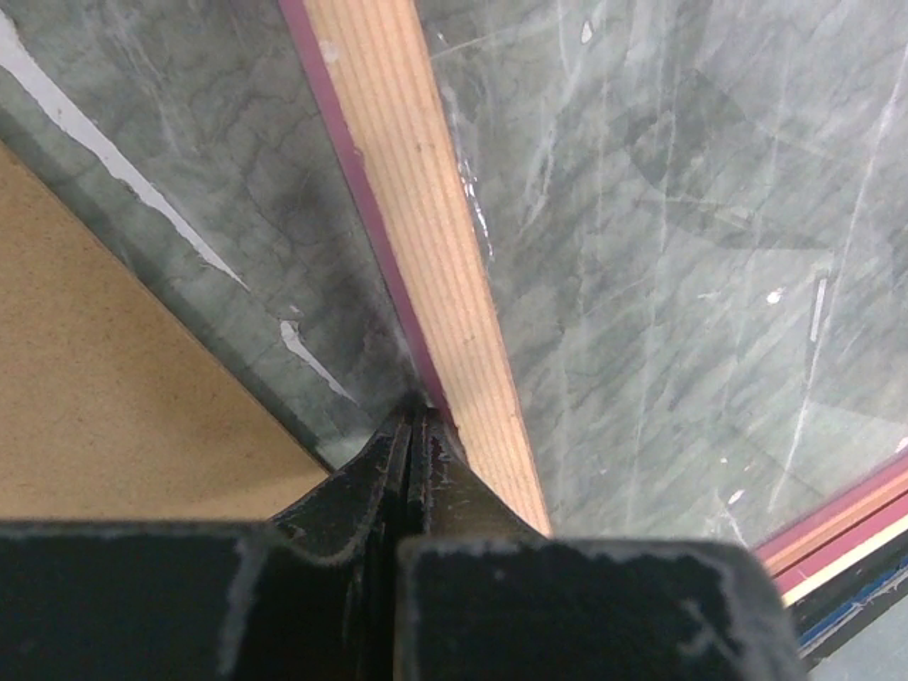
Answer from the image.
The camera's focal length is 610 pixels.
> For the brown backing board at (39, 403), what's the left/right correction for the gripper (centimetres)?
Left: 7 cm
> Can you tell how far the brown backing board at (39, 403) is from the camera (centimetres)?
11 cm
